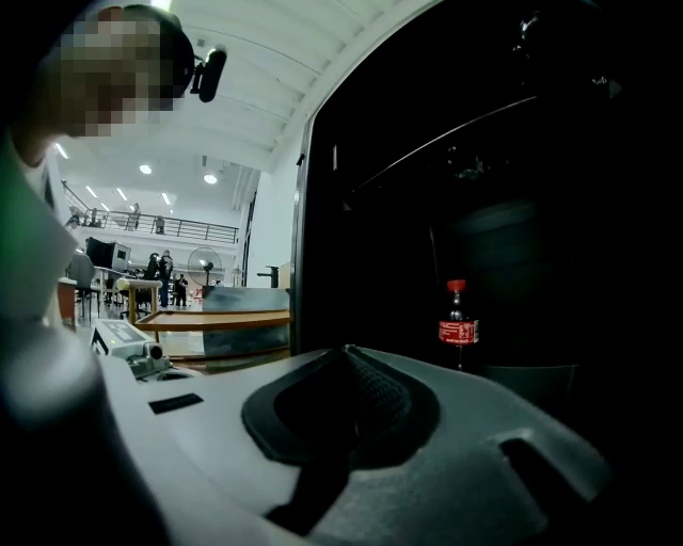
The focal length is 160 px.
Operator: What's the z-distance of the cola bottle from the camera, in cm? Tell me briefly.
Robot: Maybe 18.4 cm.
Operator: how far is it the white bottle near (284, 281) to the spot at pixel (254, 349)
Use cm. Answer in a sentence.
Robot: I'd need a view that shows the white bottle, and this one doesn't.
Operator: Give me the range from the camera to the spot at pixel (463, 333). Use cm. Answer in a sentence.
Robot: I'd estimate 17.9 cm.
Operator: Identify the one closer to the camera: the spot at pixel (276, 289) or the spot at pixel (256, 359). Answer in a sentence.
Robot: The spot at pixel (256, 359) sits closer.
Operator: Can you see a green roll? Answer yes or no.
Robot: No
